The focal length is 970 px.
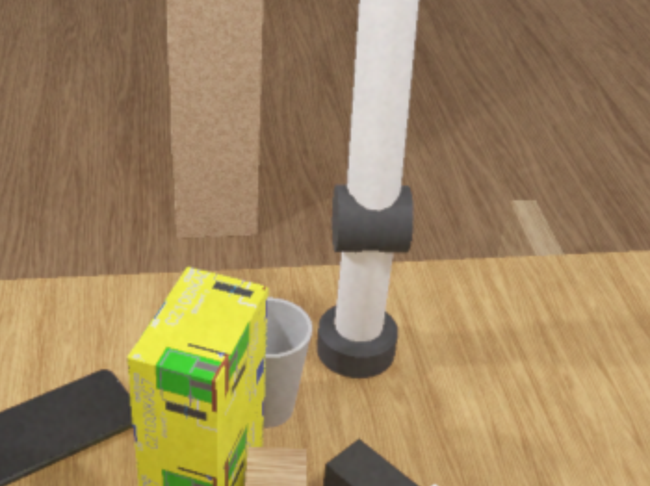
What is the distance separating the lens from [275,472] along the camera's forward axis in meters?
0.712

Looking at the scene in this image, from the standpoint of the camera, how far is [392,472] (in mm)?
732

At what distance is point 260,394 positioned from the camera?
2.401 feet

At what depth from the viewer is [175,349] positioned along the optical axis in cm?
62.1

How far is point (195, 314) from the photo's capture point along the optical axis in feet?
2.127

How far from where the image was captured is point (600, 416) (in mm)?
838

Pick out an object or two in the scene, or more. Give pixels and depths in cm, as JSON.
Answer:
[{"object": "box", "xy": [199, 403], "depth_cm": 61.9}]

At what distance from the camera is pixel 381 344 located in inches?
33.10
